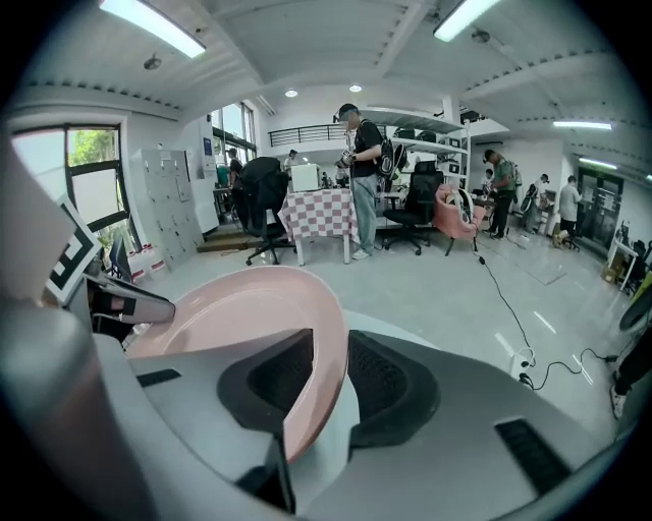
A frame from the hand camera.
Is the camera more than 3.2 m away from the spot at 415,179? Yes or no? No
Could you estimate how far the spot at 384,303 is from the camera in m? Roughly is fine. The depth is 1.1 m.
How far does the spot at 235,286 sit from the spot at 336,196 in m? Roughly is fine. Roughly 1.3 m in a straight line.
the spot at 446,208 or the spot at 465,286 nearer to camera The spot at 465,286, I think.
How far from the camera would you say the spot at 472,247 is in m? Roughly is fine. 1.7 m, roughly.
